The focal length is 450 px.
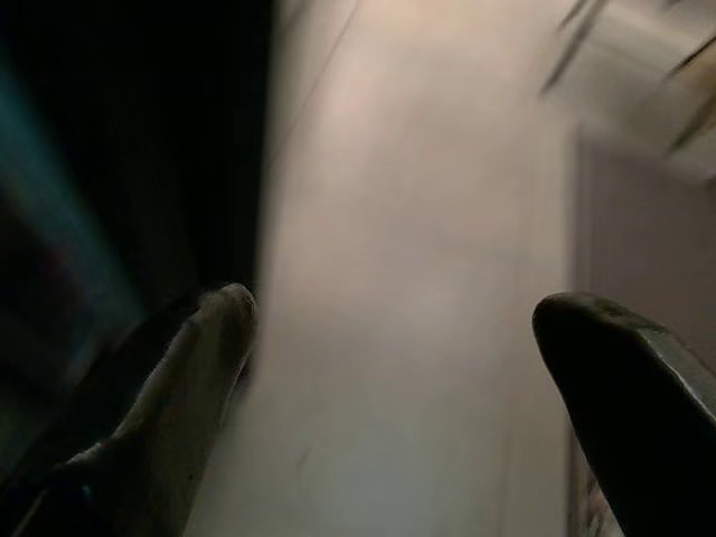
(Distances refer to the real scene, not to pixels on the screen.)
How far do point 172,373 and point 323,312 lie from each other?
751 millimetres

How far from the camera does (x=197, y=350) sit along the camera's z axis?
73mm

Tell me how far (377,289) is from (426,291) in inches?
3.76

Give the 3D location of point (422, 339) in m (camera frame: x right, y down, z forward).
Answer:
(0.116, 0.141, 0.832)

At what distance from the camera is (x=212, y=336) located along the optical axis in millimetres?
80

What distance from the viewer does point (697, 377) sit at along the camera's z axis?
64 millimetres

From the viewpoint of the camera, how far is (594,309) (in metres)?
0.085

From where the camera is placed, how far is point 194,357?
0.235 feet

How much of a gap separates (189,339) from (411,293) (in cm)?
79.2

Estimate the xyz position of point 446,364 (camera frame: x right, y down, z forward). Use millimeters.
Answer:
(160, 186, 828)

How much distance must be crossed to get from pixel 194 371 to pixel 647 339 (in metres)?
0.072

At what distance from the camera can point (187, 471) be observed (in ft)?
0.236

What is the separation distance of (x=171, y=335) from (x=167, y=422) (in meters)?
0.014

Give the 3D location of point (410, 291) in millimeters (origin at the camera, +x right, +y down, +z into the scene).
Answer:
(95, 54, 853)

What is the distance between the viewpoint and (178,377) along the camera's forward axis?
6.6 centimetres

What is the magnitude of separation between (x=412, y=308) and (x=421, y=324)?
0.035m

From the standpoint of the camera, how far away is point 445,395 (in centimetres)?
81.7

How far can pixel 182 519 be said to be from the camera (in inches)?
2.81
